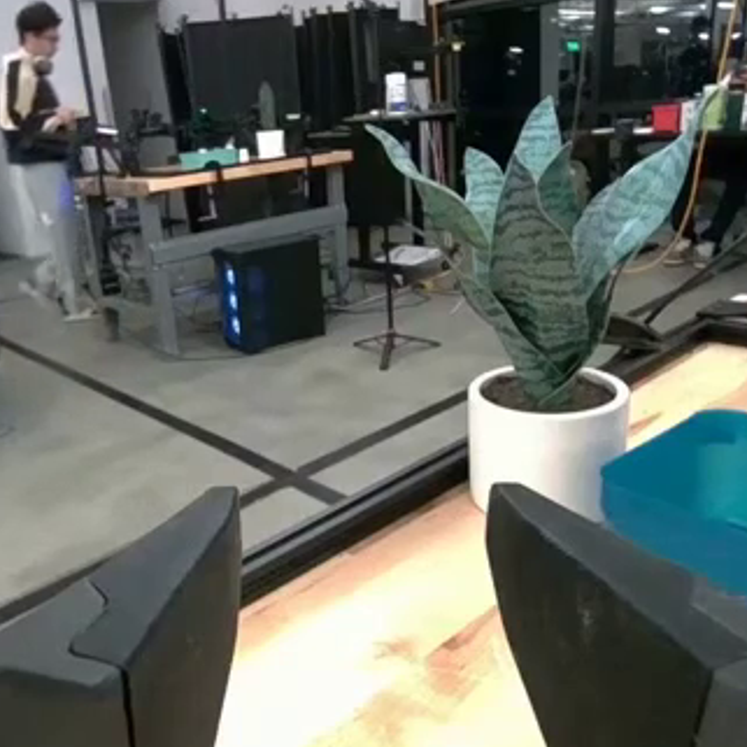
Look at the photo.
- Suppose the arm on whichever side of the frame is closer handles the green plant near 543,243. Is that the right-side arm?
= yes
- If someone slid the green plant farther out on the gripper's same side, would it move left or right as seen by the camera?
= right
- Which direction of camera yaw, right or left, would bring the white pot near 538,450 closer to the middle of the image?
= right
